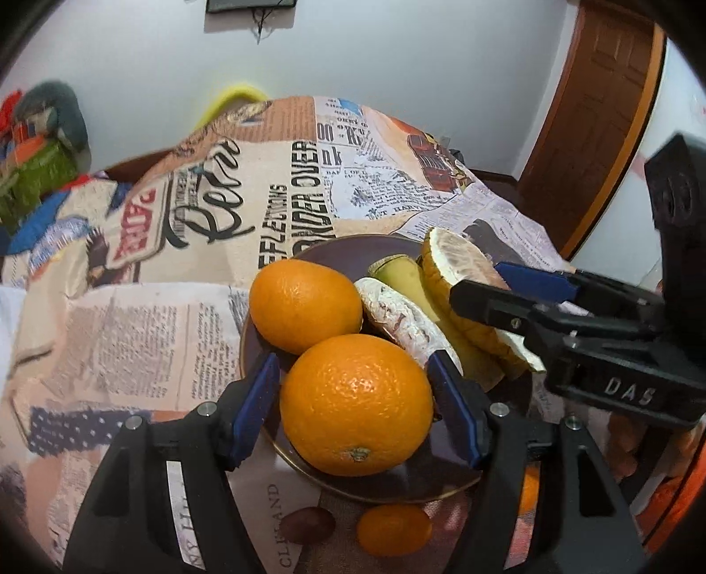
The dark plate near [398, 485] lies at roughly 11.1cm from the camera.
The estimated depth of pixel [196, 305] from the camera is 16.4cm.
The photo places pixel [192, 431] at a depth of 6.2cm.
